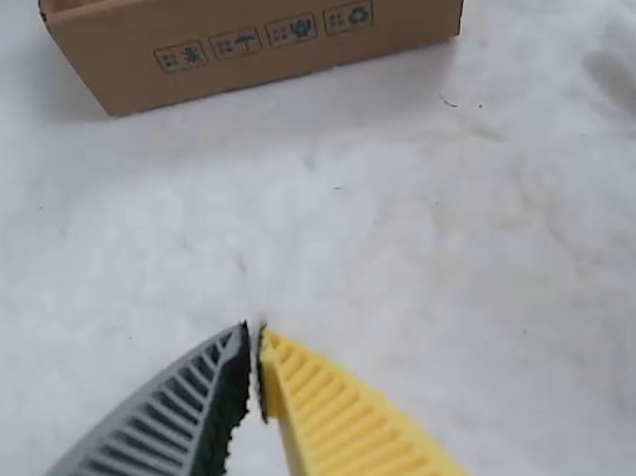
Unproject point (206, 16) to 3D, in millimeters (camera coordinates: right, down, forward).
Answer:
(-48, -94, 239)

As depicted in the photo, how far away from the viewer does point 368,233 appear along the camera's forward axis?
0.218 metres

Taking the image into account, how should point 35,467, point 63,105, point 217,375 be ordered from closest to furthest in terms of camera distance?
point 217,375 < point 35,467 < point 63,105

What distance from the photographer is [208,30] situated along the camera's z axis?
244 mm

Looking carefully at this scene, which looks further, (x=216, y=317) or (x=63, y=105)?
(x=63, y=105)

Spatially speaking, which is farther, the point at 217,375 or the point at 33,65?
the point at 33,65

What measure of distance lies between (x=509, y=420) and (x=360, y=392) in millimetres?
85

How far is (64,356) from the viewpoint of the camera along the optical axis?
0.716 ft

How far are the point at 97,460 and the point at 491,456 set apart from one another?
0.399ft

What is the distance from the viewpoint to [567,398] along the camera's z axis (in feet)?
0.570

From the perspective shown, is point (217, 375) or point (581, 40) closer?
point (217, 375)

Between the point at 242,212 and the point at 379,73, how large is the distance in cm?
9.0

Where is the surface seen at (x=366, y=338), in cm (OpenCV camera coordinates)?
(1.7, 3.5, 19.6)

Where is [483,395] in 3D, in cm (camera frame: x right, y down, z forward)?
(5.1, 4.8, 17.8)

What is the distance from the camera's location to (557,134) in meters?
0.221

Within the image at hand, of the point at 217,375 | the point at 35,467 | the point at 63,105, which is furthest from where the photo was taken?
the point at 63,105

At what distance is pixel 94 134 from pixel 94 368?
12.2 cm

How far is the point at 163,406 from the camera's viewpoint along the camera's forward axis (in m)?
0.101

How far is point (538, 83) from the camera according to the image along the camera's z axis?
236 mm

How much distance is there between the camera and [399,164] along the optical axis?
23.1 cm

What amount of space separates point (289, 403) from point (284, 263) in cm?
11.4

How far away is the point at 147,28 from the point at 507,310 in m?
0.184

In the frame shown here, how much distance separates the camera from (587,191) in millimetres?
206
